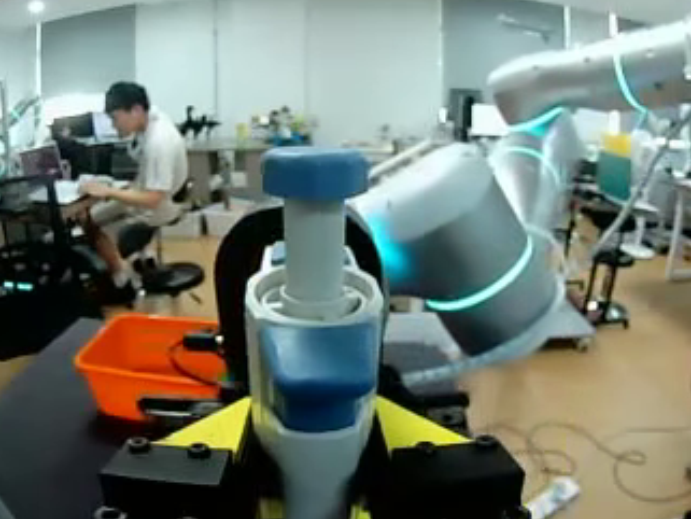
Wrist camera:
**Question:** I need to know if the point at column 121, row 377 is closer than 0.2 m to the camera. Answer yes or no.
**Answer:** no

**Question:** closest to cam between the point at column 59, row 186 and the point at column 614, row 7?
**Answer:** Looks like the point at column 59, row 186.

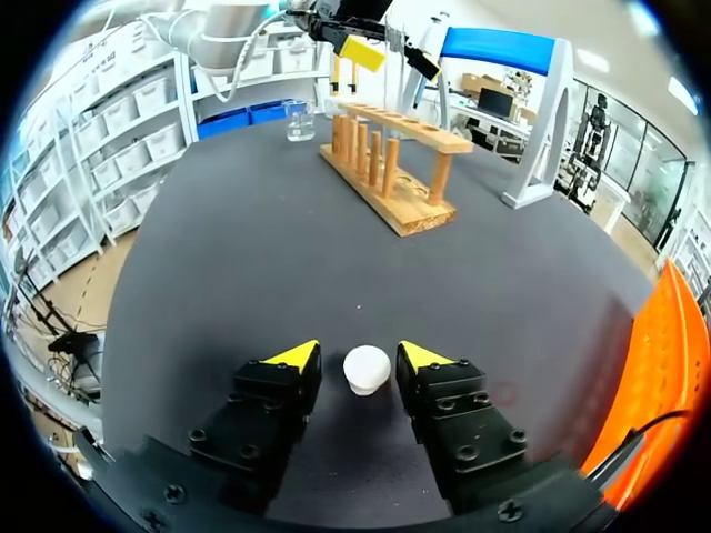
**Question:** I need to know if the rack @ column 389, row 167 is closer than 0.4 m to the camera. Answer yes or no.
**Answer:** yes

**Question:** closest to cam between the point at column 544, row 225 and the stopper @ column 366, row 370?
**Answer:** Looks like the stopper @ column 366, row 370.

